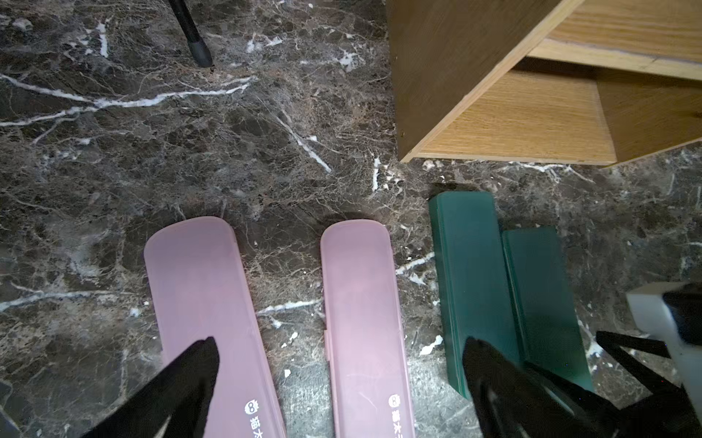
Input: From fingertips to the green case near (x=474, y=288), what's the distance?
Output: 210 mm
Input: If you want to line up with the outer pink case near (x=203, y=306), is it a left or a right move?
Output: Left
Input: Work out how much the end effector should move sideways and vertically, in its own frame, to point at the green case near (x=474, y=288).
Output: 134 mm right / 93 mm down
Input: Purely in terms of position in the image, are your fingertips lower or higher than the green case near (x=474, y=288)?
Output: Lower
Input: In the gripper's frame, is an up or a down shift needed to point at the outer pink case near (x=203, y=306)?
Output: Down
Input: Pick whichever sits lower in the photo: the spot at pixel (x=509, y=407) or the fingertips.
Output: The spot at pixel (x=509, y=407)
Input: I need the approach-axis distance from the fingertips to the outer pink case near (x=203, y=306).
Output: 95 mm
